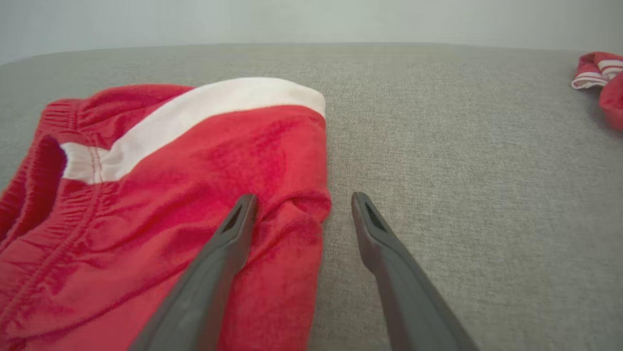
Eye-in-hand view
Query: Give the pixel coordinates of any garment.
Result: column 160, row 195
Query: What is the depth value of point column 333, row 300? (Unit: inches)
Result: 4.0
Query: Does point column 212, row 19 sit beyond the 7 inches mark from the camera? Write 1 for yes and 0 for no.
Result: 1
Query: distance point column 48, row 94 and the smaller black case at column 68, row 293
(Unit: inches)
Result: not in frame
